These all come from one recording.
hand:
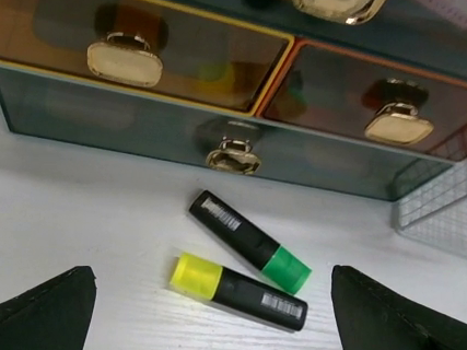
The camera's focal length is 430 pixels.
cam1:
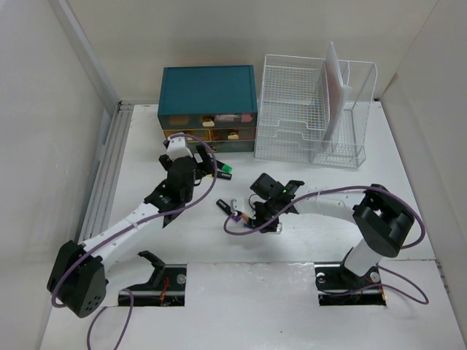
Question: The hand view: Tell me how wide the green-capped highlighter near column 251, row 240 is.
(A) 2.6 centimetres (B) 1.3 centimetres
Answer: A

